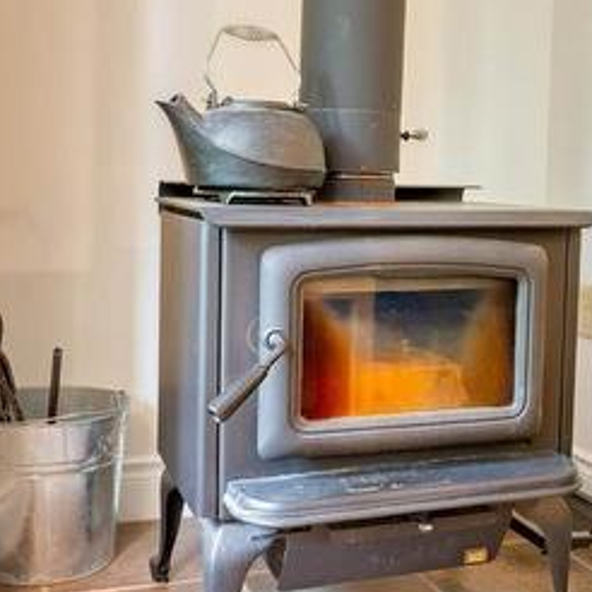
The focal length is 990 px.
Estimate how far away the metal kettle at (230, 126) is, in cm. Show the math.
Edge pixels: (240, 25), (240, 196)
True span ≈ 25.9 cm
Span in the image = 196 − 25 = 171 px
Distance = focal length × true span ÷ span in the image = 990 × 25.9 ÷ 171 = 149.9 cm
